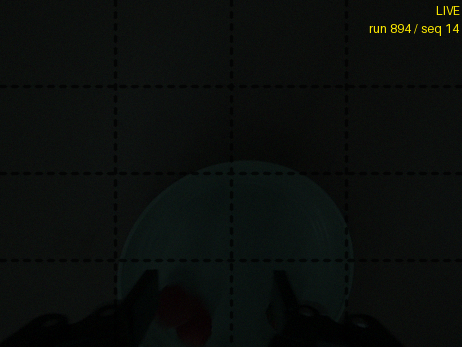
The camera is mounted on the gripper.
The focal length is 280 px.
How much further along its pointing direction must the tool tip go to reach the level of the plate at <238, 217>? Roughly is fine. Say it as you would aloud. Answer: Eight centimetres.
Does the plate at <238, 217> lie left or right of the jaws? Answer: Right.
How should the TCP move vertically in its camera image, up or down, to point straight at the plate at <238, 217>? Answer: Up.
